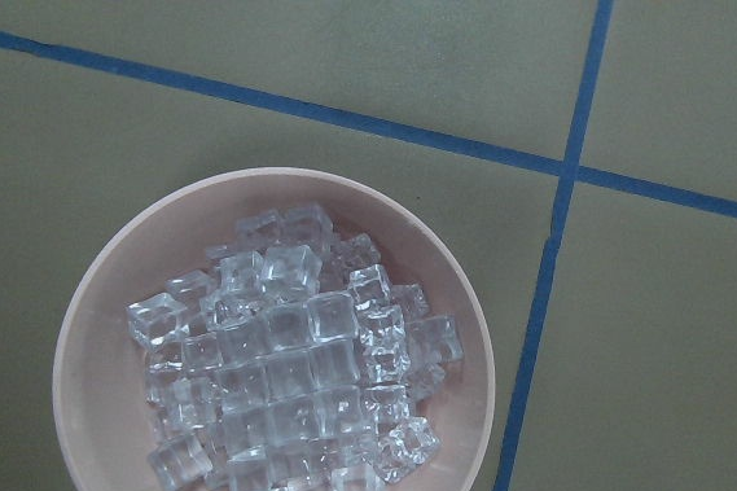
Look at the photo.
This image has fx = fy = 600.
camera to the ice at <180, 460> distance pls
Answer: approx. 323 mm
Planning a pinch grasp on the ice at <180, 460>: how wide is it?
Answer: approx. 27 mm
